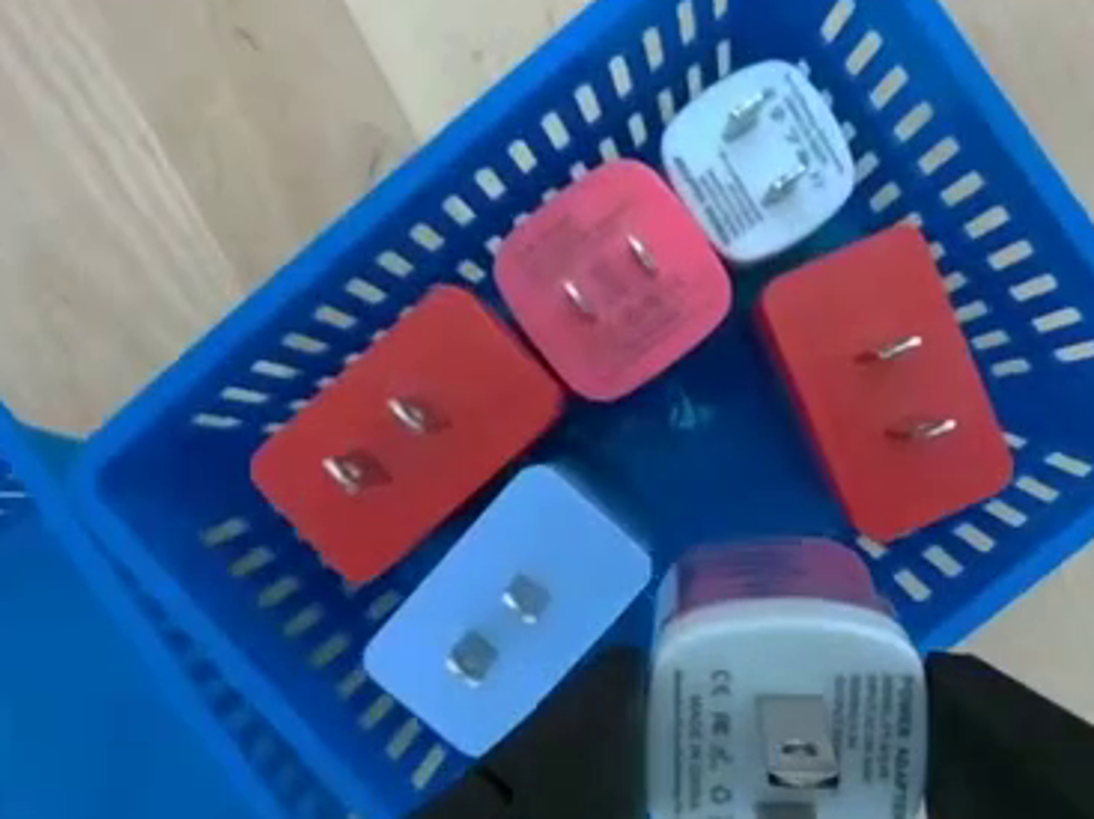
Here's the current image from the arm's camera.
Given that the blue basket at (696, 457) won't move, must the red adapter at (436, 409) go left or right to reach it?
right
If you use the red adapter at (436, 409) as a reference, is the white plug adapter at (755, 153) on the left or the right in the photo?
right
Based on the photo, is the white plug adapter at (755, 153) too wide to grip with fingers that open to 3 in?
no
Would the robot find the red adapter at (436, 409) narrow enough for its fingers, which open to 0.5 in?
no
